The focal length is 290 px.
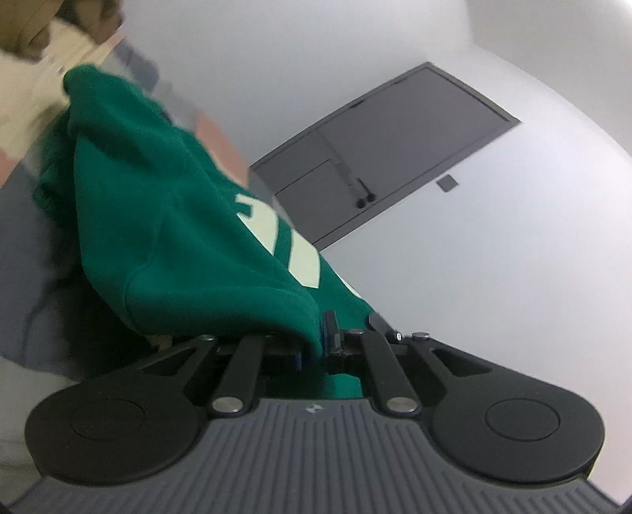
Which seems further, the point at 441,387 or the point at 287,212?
the point at 287,212

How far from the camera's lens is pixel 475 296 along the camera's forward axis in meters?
1.228

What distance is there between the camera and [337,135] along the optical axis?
1948 mm

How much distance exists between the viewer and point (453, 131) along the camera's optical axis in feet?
5.235

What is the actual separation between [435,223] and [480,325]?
56.3 cm

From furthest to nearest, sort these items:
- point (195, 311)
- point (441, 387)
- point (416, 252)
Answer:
point (416, 252) → point (195, 311) → point (441, 387)

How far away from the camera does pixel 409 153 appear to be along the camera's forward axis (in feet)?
5.447

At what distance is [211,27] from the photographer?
1.148 meters

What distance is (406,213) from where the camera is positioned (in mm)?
1528

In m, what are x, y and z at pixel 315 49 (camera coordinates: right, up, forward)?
(-0.005, 1.212, 1.498)

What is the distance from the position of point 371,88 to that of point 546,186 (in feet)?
4.458

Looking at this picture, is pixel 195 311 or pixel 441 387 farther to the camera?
pixel 195 311

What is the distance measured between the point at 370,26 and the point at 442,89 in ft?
2.227

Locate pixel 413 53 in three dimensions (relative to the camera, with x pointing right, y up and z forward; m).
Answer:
(0.711, 1.438, 1.736)

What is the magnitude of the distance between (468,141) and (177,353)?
6.144ft

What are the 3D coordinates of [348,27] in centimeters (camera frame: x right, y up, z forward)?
(19.7, 136.4, 143.4)

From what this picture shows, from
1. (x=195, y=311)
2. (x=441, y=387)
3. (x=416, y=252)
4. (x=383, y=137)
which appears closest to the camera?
(x=441, y=387)

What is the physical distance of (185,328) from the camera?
0.358ft

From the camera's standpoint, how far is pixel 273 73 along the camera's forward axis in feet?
5.035

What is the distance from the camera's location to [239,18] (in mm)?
1169

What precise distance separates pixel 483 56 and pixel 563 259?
1.811 metres

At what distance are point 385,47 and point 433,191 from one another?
107.2cm

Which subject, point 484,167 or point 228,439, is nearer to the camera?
point 228,439
